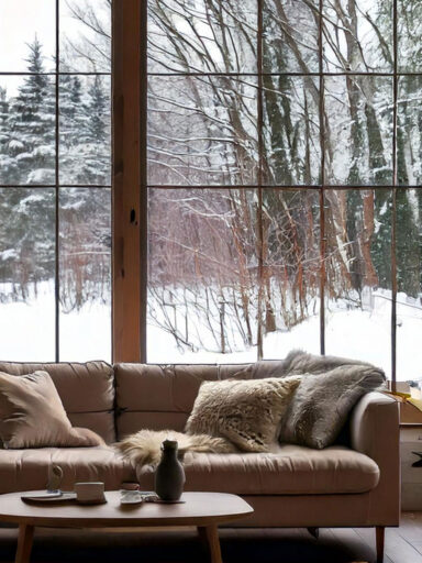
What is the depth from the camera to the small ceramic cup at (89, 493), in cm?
356.1
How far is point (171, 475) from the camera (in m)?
3.621
